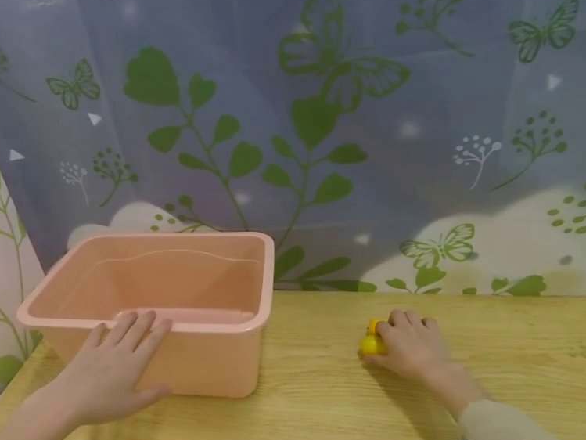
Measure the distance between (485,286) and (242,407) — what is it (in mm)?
465

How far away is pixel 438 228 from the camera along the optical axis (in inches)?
26.24

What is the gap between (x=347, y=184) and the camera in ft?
2.024

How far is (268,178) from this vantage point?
2.003ft

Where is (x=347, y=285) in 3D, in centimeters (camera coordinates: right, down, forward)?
(9.6, 13.1, 73.5)

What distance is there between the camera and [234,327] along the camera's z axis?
1.521 feet

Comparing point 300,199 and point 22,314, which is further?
point 300,199

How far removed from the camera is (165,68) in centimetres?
50.9

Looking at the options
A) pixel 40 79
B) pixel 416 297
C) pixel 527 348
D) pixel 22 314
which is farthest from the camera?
pixel 416 297

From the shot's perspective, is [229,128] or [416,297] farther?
[416,297]

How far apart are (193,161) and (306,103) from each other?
18.5 centimetres

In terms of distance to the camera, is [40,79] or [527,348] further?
[527,348]

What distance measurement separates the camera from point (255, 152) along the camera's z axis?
0.585 metres

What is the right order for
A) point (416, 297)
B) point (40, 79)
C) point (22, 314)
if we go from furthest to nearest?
point (416, 297) → point (40, 79) → point (22, 314)

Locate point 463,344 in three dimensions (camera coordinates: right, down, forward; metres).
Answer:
(0.253, 0.208, 0.645)

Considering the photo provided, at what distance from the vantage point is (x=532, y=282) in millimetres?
724

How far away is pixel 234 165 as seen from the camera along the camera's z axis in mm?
589

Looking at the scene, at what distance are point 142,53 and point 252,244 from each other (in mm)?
339

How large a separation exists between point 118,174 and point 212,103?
0.661 ft

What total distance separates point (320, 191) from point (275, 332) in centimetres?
26.2

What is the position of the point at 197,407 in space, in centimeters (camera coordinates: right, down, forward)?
(-12.9, 28.3, 52.1)

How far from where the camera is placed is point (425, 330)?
54.2 cm

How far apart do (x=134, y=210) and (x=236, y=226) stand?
17.8 cm
